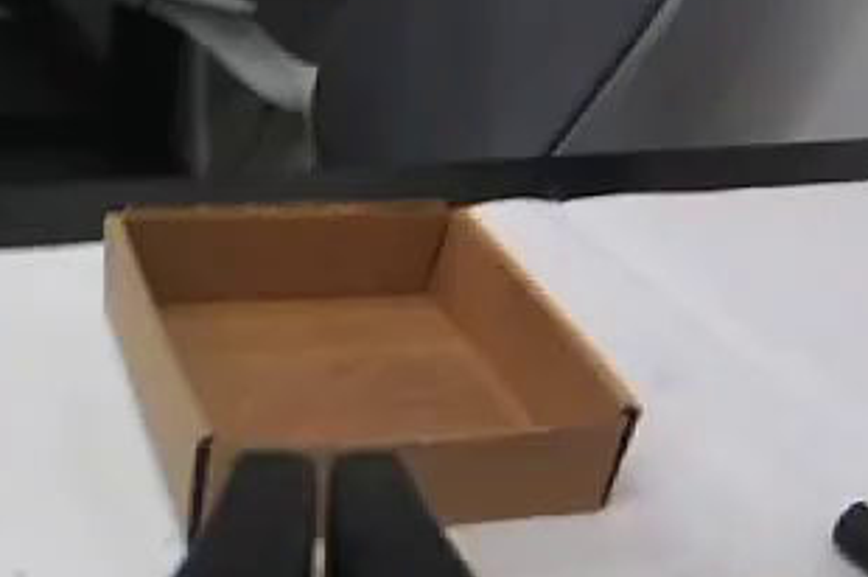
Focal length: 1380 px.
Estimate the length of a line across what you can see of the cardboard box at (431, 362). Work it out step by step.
Actual size ≈ 16.4 cm
Edge pixels: (128, 369), (604, 359)
Size in pixels = √((604 − 128)² + (369 − 359)²) = 476 px
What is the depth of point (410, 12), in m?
1.18
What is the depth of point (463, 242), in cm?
56.5
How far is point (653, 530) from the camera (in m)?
0.46
